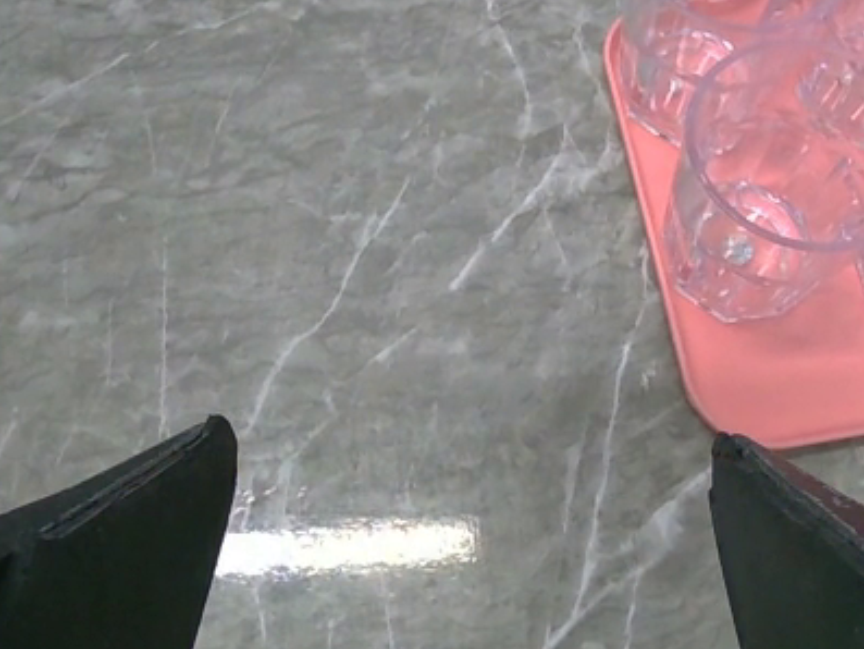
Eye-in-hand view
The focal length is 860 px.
What's the sideways correction so the jaws line up with the tray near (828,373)?
Roughly 0.140 metres to the right for the tray.
How far ahead of the fingertips, along the approach axis, is the tray?
The tray: 0.138 metres.
